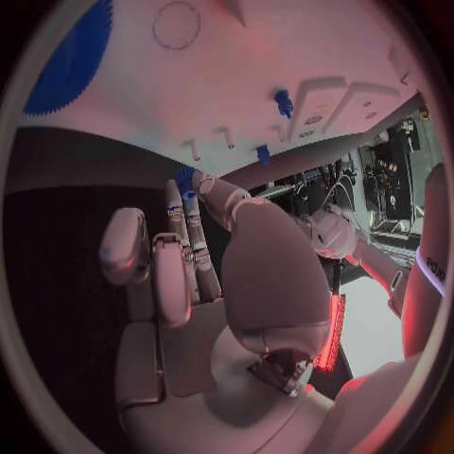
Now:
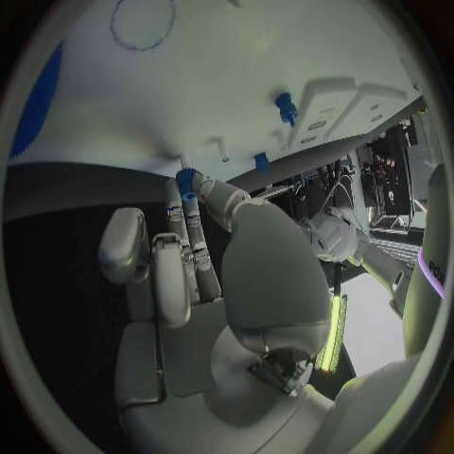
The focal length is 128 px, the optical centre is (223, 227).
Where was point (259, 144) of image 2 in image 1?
[260, 136]
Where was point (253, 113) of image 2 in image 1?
[254, 107]
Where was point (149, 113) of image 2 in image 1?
[170, 100]
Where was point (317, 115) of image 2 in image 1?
[312, 111]
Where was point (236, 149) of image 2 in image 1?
[240, 140]
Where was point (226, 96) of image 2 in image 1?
[233, 92]
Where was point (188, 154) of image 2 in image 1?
[197, 142]
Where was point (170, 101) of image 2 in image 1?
[188, 92]
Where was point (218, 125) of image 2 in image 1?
[224, 116]
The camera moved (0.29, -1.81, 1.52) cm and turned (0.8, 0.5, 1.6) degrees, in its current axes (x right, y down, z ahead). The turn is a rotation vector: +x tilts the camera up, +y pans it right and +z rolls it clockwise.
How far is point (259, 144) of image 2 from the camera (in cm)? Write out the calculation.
In image 1: (260, 136)
Lens distortion: too large to triangulate
Estimated depth ≈ 15.5 cm
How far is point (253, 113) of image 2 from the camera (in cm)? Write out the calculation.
In image 1: (254, 107)
Lens distortion: too large to triangulate
Estimated depth ≈ 9.5 cm
